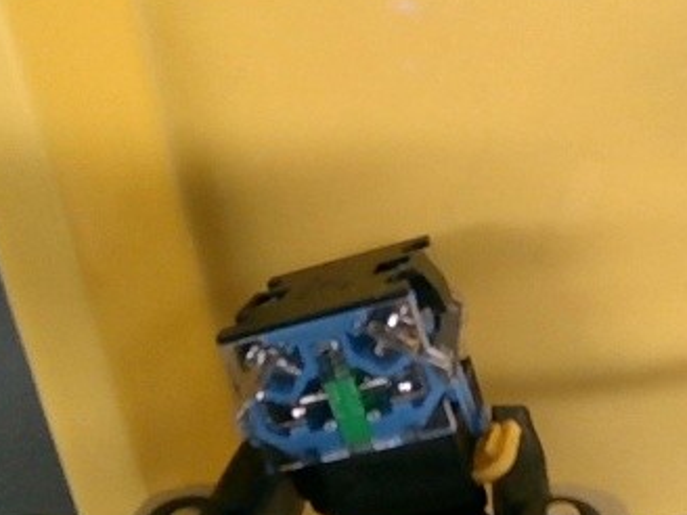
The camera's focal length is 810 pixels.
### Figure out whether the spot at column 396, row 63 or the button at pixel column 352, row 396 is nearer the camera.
the button at pixel column 352, row 396

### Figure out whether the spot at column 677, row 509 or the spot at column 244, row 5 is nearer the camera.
the spot at column 244, row 5

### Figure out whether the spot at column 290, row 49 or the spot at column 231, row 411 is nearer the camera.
the spot at column 290, row 49

